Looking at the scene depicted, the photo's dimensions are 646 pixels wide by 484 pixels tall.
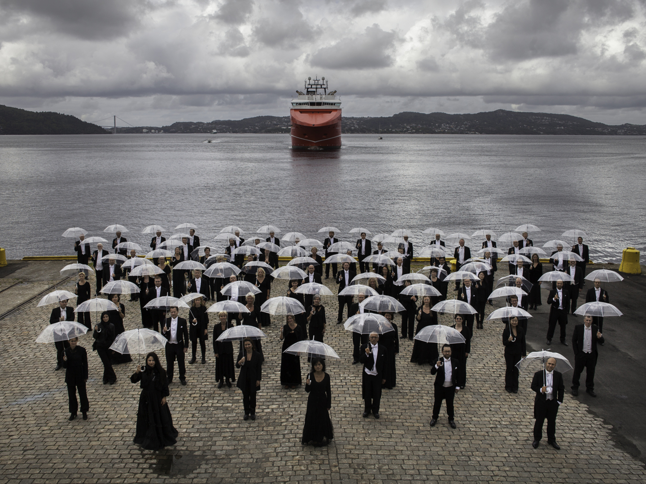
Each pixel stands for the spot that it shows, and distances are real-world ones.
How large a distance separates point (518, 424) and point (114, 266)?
36.5ft

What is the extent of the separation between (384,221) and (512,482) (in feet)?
113

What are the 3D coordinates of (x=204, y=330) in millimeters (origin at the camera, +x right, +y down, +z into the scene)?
(-2460, 1836, 10276)

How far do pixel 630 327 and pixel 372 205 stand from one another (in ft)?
120

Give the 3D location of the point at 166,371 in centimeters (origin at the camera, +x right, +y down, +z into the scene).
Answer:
(-314, 259, 993)

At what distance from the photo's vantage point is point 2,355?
1088 cm

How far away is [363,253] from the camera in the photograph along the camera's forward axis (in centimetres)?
1738

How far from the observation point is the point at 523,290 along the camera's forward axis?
1313 cm

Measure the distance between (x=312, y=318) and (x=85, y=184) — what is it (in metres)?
65.1

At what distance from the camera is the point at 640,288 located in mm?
16271

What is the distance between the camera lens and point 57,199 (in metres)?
52.5

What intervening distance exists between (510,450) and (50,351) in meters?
9.69

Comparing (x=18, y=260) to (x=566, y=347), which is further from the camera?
(x=18, y=260)

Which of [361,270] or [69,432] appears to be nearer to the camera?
[69,432]

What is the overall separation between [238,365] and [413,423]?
3.09m

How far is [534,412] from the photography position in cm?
783

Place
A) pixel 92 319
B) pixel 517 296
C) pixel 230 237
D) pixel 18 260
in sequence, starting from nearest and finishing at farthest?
pixel 517 296
pixel 92 319
pixel 230 237
pixel 18 260

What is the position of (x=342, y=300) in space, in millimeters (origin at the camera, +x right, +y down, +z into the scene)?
(511, 1518, 12814)

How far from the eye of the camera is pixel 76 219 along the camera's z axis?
4215 centimetres

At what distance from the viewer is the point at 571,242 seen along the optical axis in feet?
108

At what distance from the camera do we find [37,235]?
36211mm

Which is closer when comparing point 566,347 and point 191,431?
point 191,431

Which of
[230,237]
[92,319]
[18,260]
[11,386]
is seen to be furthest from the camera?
[18,260]
